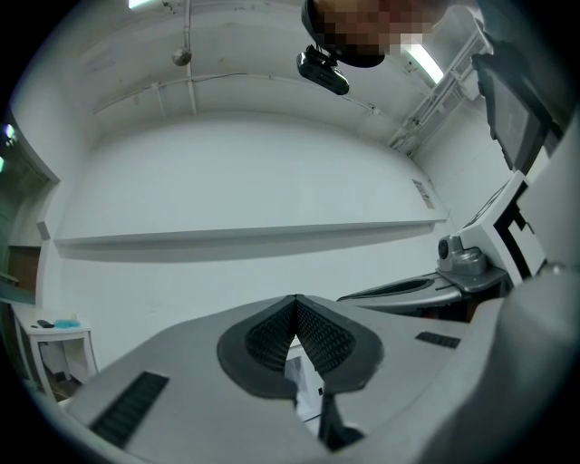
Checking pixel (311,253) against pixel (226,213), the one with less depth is pixel (226,213).
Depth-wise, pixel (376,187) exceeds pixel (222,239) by forty centimetres.
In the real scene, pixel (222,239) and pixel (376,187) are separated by one hundred forty-four centimetres, point to point.
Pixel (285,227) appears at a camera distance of eighty-one centimetres.
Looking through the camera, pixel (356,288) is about ninety centimetres away.
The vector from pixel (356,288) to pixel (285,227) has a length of sixty-eight centimetres.
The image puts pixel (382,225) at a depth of one hundred eleven centimetres.
